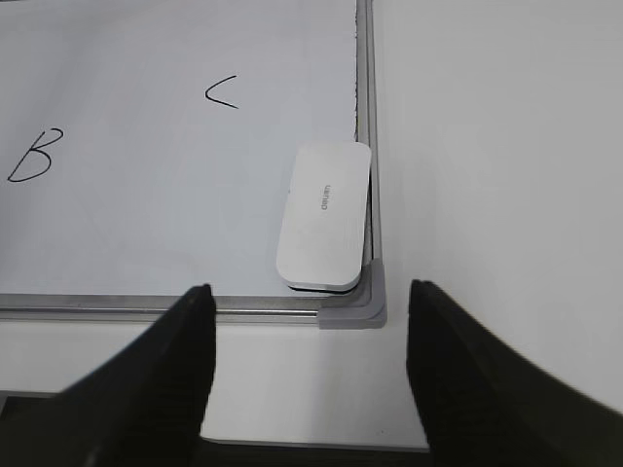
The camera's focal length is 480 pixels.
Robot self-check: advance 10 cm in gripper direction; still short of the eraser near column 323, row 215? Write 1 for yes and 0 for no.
1

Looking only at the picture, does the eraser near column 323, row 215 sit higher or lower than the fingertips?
In the picture, the eraser near column 323, row 215 appears higher than the fingertips.

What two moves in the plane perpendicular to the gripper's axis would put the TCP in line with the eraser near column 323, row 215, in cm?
It's 1.4 cm right and 6.9 cm down.

